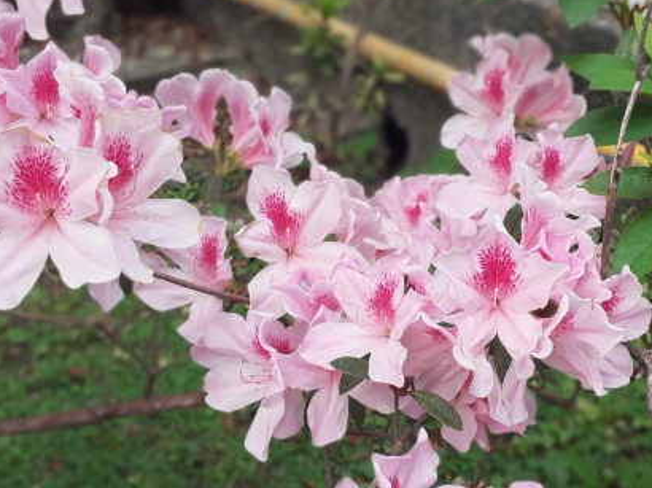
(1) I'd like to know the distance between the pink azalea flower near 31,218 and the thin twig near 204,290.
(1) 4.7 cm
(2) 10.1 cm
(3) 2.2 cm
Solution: 2
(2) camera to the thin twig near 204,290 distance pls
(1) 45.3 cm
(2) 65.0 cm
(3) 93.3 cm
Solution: 2
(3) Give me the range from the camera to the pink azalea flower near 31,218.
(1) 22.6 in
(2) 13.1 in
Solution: 1
